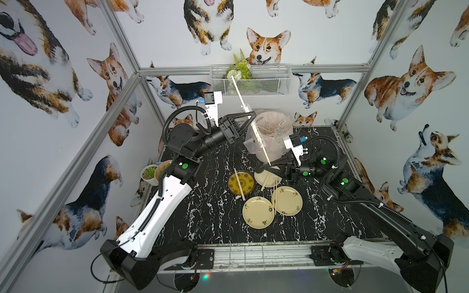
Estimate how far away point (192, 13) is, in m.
0.78
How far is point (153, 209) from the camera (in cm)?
42.0
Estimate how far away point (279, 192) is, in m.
0.94
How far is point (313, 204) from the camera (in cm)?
90.5
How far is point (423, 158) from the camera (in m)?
0.70
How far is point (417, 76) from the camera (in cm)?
72.5
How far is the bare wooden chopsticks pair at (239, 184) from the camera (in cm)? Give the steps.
Endpoints: (234, 167), (244, 201)
Actual span ≈ 19.6 cm
Span in the image = √((244 - 234)² + (201 - 167)²) = 35 px
Focal length ≈ 180 px
Distance = focal length · actual span / span in the image = 180 · 19.6 / 35 = 100.8 cm
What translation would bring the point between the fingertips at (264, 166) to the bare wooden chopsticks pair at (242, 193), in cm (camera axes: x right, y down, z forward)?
-7.7, 17.6, 33.7
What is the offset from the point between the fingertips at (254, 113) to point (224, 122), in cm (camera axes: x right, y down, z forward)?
-7.7, 3.2, -4.9
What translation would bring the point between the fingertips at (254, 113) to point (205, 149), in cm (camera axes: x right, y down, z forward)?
-13.4, 10.0, -1.4
